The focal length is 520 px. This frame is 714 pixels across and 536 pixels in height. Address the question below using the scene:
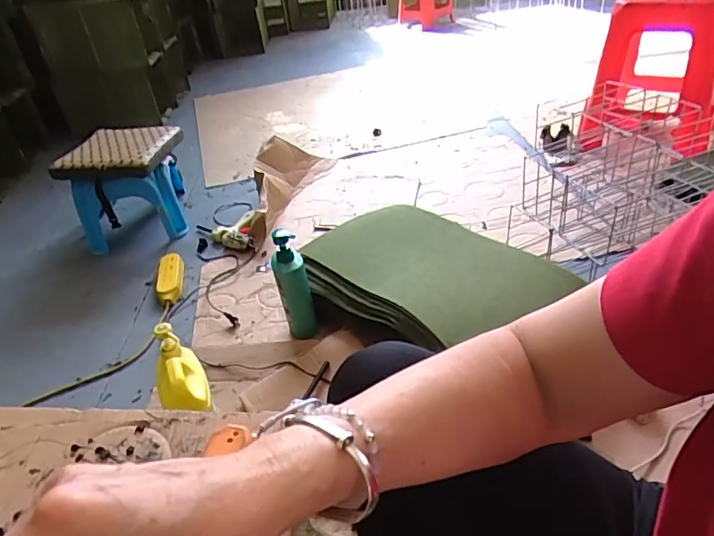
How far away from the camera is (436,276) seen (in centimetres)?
105.6

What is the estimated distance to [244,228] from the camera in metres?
1.487

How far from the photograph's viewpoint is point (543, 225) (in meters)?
1.332

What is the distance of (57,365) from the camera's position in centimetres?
122.6

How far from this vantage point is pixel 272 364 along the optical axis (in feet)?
3.546

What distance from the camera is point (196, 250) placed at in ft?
4.884

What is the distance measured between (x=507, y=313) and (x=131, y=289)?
95.4 centimetres

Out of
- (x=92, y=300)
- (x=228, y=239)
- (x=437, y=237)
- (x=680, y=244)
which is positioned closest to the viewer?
(x=680, y=244)

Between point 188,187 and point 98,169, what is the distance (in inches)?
17.38

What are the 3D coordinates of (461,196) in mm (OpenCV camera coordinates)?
(317, -216, 1573)

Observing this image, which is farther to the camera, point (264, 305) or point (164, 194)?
point (164, 194)

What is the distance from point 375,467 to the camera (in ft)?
0.850

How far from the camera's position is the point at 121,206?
5.446 ft

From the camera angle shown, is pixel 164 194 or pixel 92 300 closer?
pixel 92 300

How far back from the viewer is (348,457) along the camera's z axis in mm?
246

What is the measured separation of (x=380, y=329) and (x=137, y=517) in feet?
2.731

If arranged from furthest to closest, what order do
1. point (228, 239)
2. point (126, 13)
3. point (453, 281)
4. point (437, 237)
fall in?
point (126, 13) → point (228, 239) → point (437, 237) → point (453, 281)

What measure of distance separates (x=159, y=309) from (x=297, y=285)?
17.05 inches

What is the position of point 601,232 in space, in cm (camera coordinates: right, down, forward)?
(60.2, -8.7, 128.1)

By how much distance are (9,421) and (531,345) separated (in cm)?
58.3

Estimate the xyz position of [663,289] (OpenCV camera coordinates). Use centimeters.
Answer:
(15.8, 1.1, 26.8)

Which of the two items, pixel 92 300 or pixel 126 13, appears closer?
pixel 92 300

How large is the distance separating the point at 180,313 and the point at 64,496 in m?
1.120
